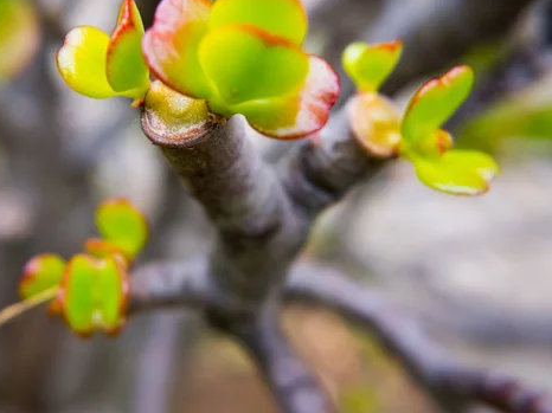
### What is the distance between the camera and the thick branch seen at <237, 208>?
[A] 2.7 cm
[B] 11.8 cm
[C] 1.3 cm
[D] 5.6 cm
[B]

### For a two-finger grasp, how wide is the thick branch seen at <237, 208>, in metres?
0.011 m.

